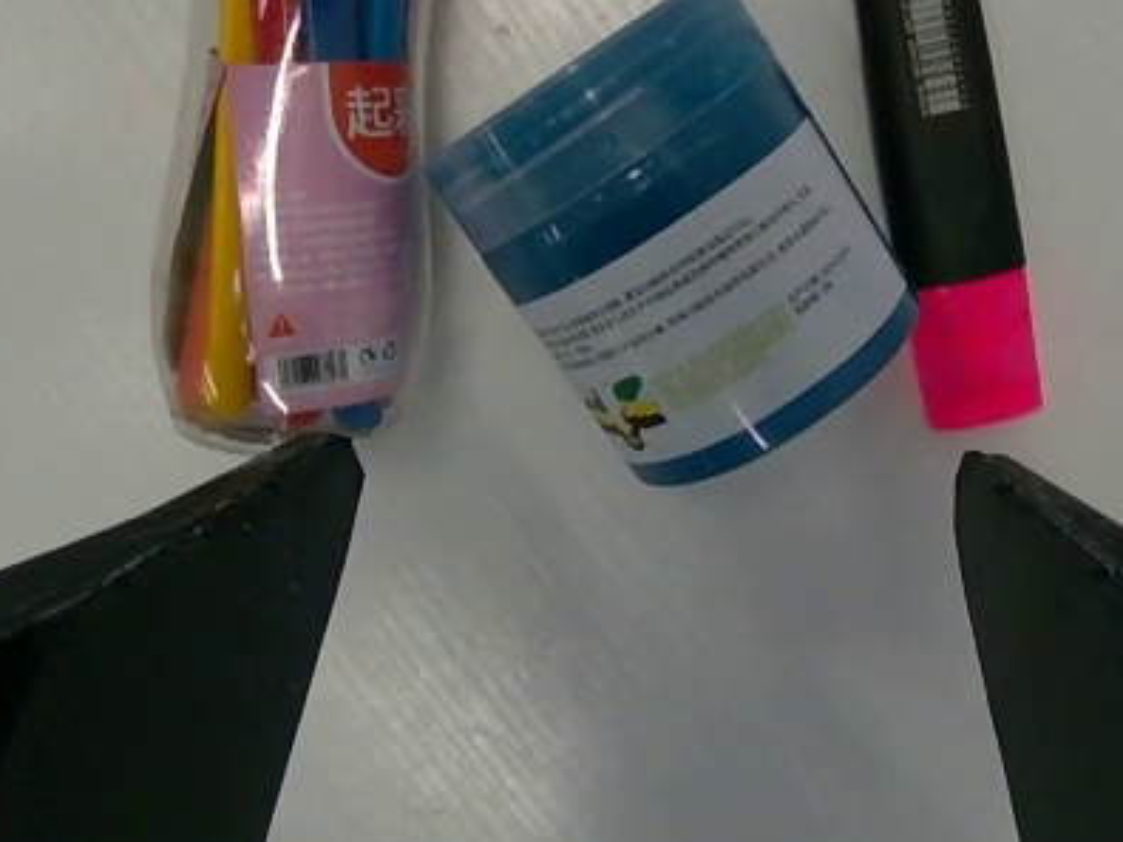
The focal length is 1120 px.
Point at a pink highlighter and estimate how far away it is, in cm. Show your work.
Location: (928, 66)
Opposite edges: (884, 185), (1007, 164)
Size in pixels = √((1007 − 884)² + (185 − 164)²) = 125 px
True size ≈ 2.5 cm
Distance from the camera = focal length × true size ÷ size in pixels = 1120 × 2.5 ÷ 125 = 22.4 cm
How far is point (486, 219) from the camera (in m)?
0.183
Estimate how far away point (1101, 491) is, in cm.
26.0
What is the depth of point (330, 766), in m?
0.256
